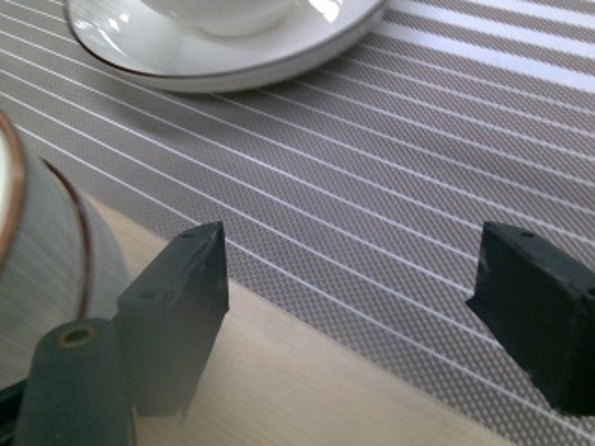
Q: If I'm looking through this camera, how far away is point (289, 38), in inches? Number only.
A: 8.4
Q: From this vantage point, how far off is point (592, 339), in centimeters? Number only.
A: 6.4
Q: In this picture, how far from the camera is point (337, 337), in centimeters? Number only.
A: 14.0
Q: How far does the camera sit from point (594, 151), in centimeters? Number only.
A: 15.9
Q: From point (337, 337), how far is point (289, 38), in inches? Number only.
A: 6.2
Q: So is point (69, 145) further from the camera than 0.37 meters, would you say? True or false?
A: False
